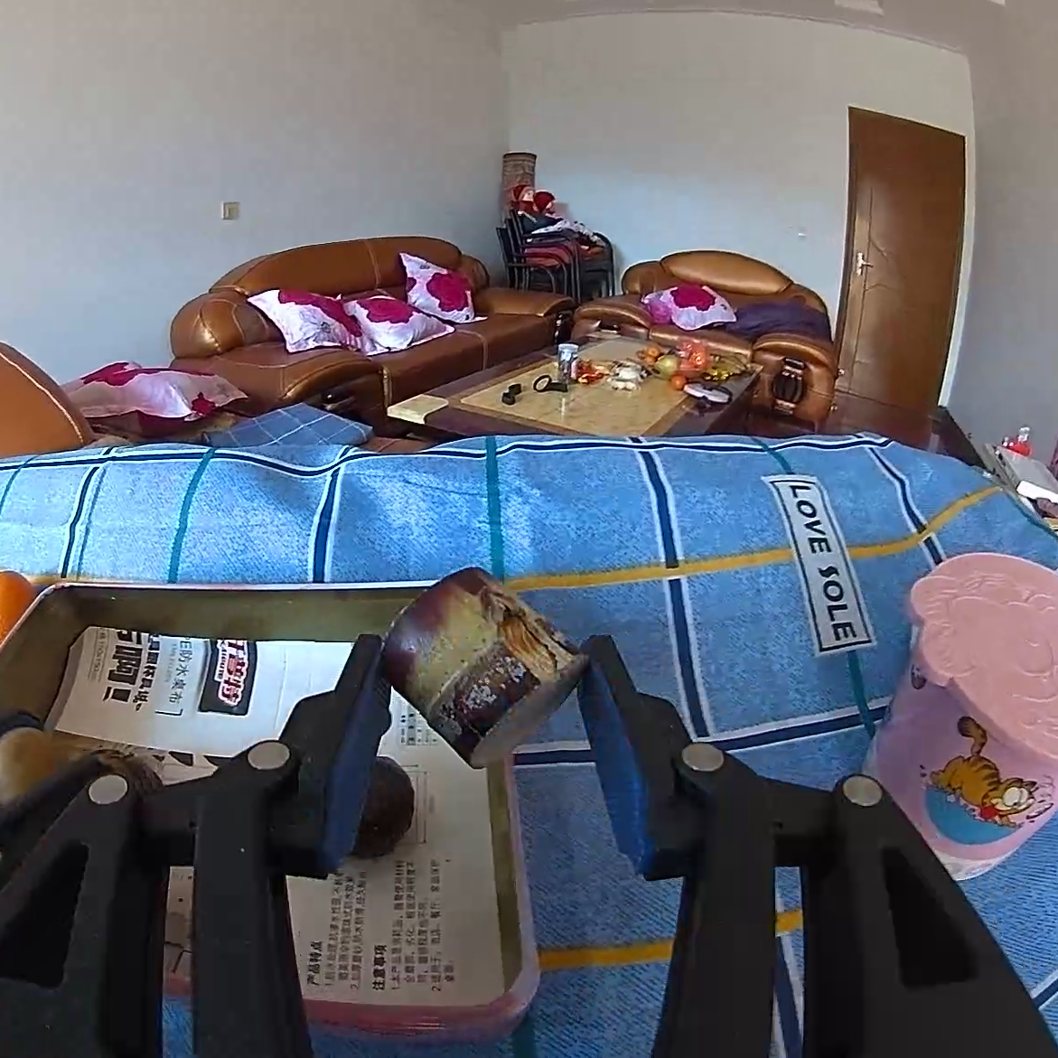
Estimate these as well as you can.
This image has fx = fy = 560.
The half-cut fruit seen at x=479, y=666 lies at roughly 0.101 m from the camera.
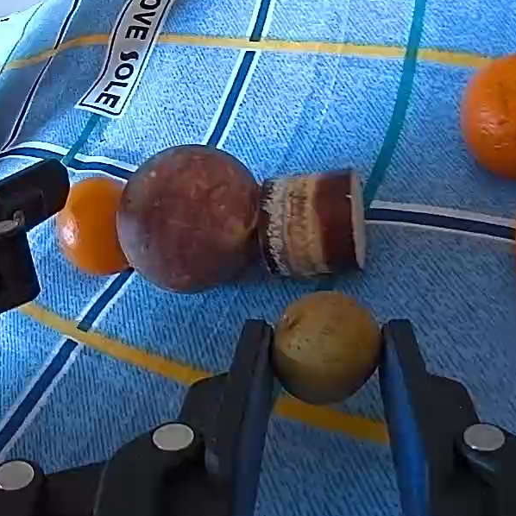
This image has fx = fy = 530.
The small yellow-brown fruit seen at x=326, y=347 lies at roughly 0.106 m from the camera.
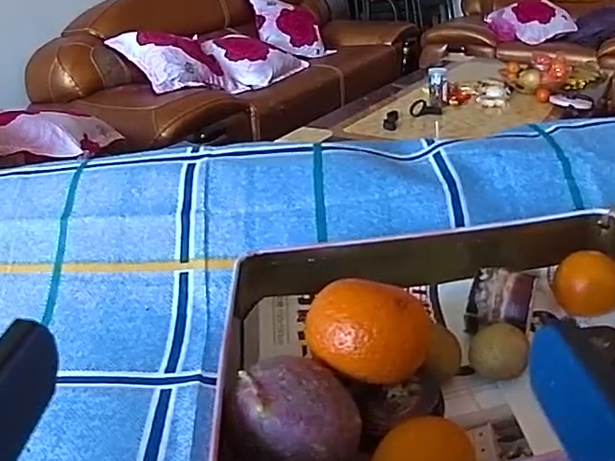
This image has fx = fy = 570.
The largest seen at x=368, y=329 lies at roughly 0.196 m from the camera.
